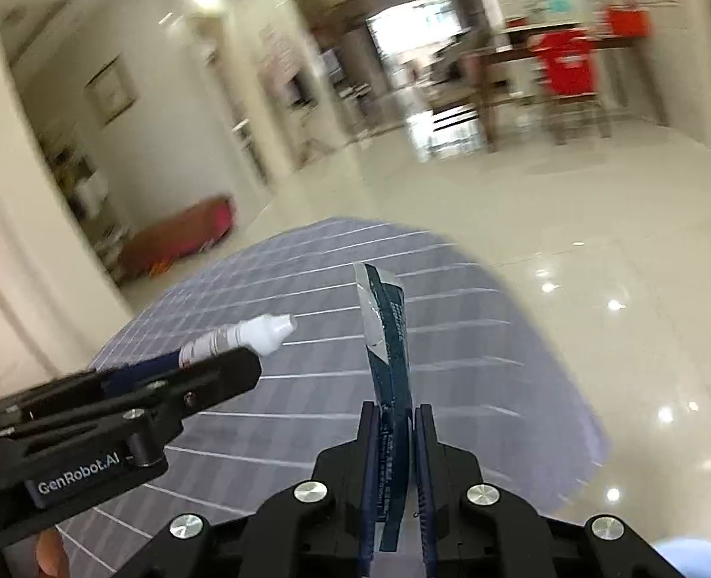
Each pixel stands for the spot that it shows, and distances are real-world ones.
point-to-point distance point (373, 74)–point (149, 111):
287 cm
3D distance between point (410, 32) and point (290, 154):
215 cm
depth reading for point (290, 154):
422 cm
